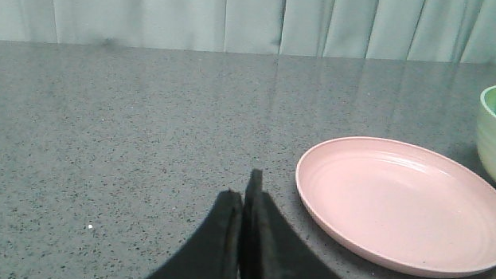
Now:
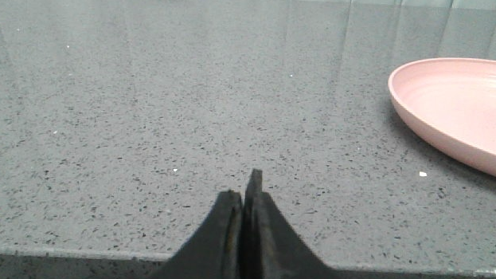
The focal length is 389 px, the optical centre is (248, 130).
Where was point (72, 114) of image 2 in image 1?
[16, 217]
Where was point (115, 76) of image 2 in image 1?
[55, 164]
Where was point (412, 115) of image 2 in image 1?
[311, 209]
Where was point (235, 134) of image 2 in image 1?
[166, 229]
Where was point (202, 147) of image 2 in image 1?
[137, 247]
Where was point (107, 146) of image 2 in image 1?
[49, 254]
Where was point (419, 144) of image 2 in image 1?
[319, 228]
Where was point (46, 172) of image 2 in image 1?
out of view
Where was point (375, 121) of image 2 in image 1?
[286, 204]
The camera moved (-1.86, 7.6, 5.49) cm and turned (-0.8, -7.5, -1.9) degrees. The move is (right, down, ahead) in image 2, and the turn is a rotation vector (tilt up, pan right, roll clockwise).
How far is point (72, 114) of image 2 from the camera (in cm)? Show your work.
In image 1: (16, 217)
Lens distortion: small
With the camera's turn undone = (16, 217) rotated by (0.8, 7.5, 1.9) degrees = (78, 199)
Disparity in y = 199 − 114 = 85 px
Pixels from centre = 199 − 130 = 69 px
Depth = (focal length × move down − pixels from centre × move ahead) / disparity = (389 × 7.6 − 69 × 5.49) / 85 = (2956.4 − 378.81) / 85 = 2577.59 / 85 = 30.3 cm
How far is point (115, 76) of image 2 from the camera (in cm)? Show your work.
In image 1: (55, 164)
Lens distortion: small
With the camera's turn undone = (55, 164) rotated by (0.8, 7.5, 1.9) degrees = (114, 152)
Disparity in y = 152 − 76 = 76 px
Pixels from centre = 152 − 130 = 22 px
Depth = (focal length × move down − pixels from centre × move ahead) / disparity = (389 × 7.6 − 22 × 5.49) / 76 = (2956.4 − 120.78) / 76 = 2835.62 / 76 = 37.3 cm
